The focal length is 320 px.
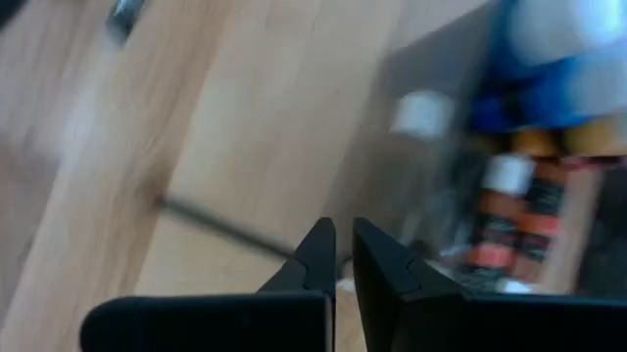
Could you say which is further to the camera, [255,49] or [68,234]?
[255,49]

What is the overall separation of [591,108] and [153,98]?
0.663 feet

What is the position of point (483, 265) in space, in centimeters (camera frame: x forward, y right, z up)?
(18.0, 9.6, -4.9)

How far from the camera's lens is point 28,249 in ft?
0.434

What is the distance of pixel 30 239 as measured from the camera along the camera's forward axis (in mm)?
132

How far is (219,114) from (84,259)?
0.089 meters

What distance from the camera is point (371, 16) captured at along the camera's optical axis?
18.5cm

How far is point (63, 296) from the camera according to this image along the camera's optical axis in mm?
137

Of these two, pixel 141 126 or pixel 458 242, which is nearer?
pixel 141 126

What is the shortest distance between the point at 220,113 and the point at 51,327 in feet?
0.393

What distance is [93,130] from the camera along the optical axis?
0.139 m

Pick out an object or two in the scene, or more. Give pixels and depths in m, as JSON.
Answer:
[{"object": "thin dark paint brush", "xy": [225, 227], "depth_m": 0.161}]

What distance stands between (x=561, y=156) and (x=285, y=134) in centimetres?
15.9

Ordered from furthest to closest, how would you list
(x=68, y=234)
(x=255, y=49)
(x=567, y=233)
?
(x=567, y=233) → (x=255, y=49) → (x=68, y=234)

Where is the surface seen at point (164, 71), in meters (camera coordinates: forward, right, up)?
(0.148, -0.071, 0.050)

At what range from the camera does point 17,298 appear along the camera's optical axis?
0.432 feet

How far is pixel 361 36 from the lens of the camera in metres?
0.184

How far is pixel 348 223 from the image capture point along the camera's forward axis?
18.5 centimetres
